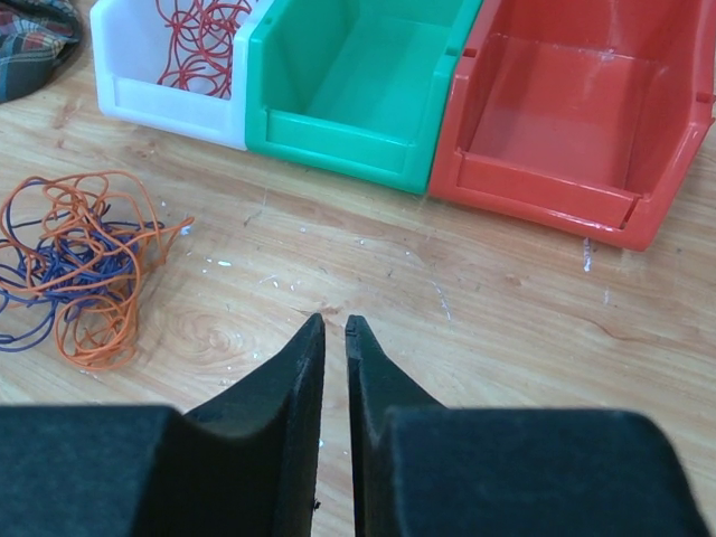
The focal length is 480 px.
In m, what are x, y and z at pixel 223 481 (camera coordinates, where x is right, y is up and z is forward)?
(-0.014, -0.022, 0.049)

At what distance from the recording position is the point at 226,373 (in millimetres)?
275

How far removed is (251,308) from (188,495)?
25.5 centimetres

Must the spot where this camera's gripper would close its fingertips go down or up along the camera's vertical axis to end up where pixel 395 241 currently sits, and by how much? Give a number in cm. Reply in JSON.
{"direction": "up", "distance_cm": 3.6}

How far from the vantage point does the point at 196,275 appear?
305mm

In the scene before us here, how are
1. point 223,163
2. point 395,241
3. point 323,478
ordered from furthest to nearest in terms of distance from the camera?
point 223,163 → point 395,241 → point 323,478

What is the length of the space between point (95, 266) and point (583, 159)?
30.3cm

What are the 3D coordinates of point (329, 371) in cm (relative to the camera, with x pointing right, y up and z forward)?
(-1.6, -5.7, 26.8)

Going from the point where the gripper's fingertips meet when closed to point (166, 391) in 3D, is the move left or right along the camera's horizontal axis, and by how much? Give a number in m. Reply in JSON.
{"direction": "left", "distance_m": 0.103}

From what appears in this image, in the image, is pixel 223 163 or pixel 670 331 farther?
pixel 223 163

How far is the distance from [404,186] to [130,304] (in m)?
0.176

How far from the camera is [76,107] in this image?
1.271ft

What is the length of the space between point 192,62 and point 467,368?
0.315 metres

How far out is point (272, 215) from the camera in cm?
31.8

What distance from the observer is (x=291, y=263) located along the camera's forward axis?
301mm

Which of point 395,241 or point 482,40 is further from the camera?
point 395,241

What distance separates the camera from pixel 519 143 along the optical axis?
31.7 cm

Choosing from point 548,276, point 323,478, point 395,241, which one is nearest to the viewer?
point 323,478

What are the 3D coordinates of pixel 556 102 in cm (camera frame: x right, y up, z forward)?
(13.6, 11.4, 32.9)

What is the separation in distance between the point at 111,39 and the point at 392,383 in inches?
13.19

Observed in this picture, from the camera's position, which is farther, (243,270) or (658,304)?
(243,270)

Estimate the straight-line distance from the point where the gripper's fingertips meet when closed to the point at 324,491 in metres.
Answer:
0.132

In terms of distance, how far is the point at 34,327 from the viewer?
30.2cm

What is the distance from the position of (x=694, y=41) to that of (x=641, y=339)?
0.156 m

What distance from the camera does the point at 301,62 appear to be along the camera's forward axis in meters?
0.322

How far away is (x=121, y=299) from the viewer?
0.293m

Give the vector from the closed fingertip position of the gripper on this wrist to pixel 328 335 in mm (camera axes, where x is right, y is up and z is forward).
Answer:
(-11, -20, 128)
